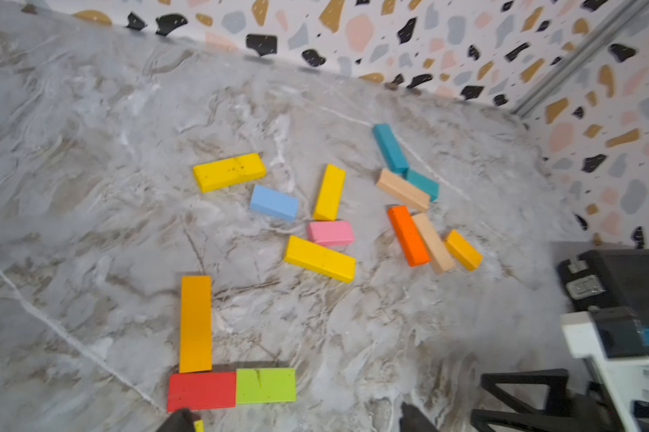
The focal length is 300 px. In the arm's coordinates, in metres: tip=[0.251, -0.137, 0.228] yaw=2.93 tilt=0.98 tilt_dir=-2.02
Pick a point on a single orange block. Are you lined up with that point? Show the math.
Single orange block: pixel (407, 235)
Spot straight below the gripper: (220, 417)
Gap right in the image ≈ 0.238 m
Gap up in the image ≈ 0.216 m
Image right, in the arm's axes = (cos(yaw), sin(yaw)) = (cos(2.93), sin(2.93)) = (-0.978, 0.210)
Image up, in the arm's axes = (-sin(yaw), cos(yaw)) = (-0.210, -0.978)
Move = gap right × image right + gap up × image up = 0.238 × (-0.978, 0.210) + 0.216 × (-0.210, -0.978) = (-0.278, -0.161) m
Target = tip + move = (0.251, -0.137) + (-0.278, -0.161) = (-0.027, -0.298) m
Length of the move = √((-0.278)² + (-0.161)²) = 0.321 m
Lined up (within 0.02 m)? 0.321 ≥ 0.02, so no
